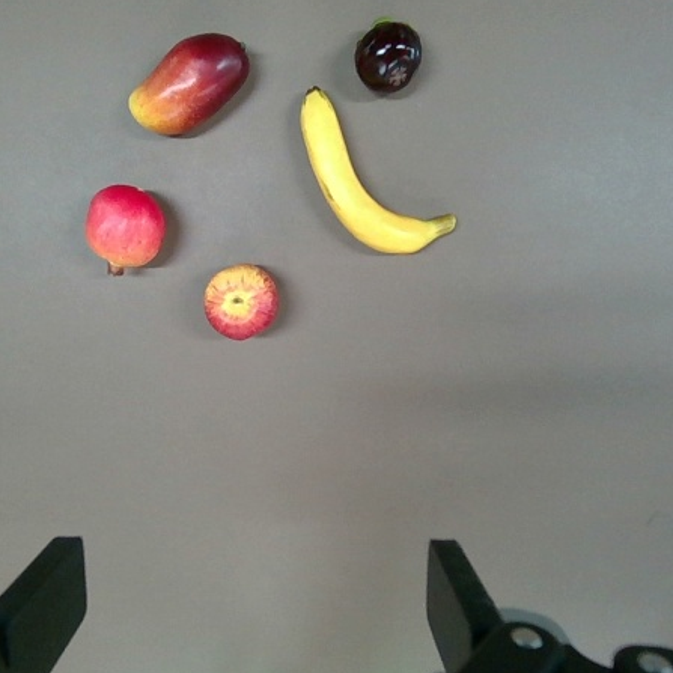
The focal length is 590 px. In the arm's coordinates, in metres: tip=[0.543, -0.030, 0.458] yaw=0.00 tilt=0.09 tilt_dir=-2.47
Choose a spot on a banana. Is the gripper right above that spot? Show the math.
Banana: at (386, 231)
Going straight down, the gripper lands at: (314, 345)
Error right in the picture: about 0.073 m
Error up in the picture: about 0.115 m
Picture right, in the arm's axes = (cos(yaw), sin(yaw)) = (cos(0.00), sin(0.00)) = (1.000, 0.000)
Picture up, in the arm's axes = (-sin(yaw), cos(yaw)) = (0.000, 1.000)
Move = error right * picture right + error up * picture up = 0.073 * (1.000, 0.000) + 0.115 * (0.000, 1.000) = (0.073, 0.115) m
New position = tip + move = (0.543, -0.030) + (0.073, 0.115) = (0.616, 0.085) m
Distance to move = sqrt(0.073^2 + 0.115^2) = 0.136 m
Lined up (within 0.02 m)? 0.136 >= 0.02, so no
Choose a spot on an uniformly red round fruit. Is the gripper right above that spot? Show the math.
Uniformly red round fruit: at (125, 216)
Going straight down, the gripper lands at: (314, 345)
Error right in the picture: about -0.170 m
Error up in the picture: about 0.133 m
Picture right, in the arm's axes = (cos(yaw), sin(yaw)) = (cos(0.00), sin(0.00)) = (1.000, 0.000)
Picture up, in the arm's axes = (-sin(yaw), cos(yaw)) = (0.000, 1.000)
Move = error right * picture right + error up * picture up = -0.170 * (1.000, 0.000) + 0.133 * (0.000, 1.000) = (-0.170, 0.133) m
New position = tip + move = (0.543, -0.030) + (-0.170, 0.133) = (0.373, 0.103) m
Distance to move = sqrt((-0.170)^2 + 0.133^2) = 0.216 m
Lined up (within 0.02 m)? 0.216 >= 0.02, so no
